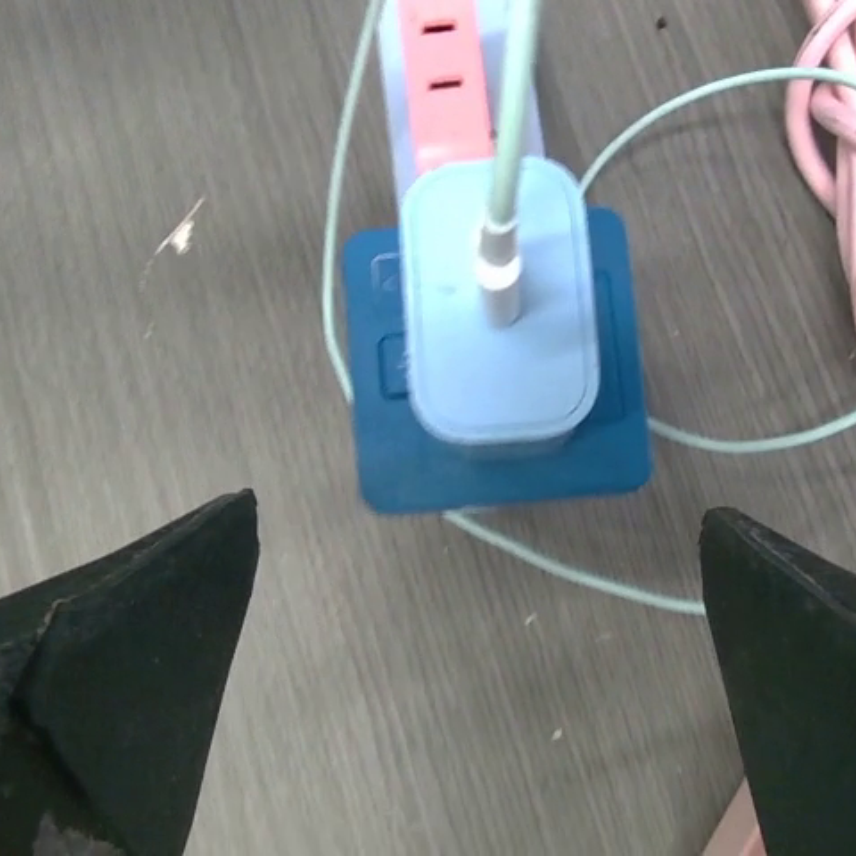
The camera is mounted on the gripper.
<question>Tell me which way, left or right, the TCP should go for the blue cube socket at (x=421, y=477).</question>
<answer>Hmm, left.</answer>
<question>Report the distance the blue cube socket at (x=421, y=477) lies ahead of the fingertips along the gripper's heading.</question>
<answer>Approximately 8 millimetres.</answer>
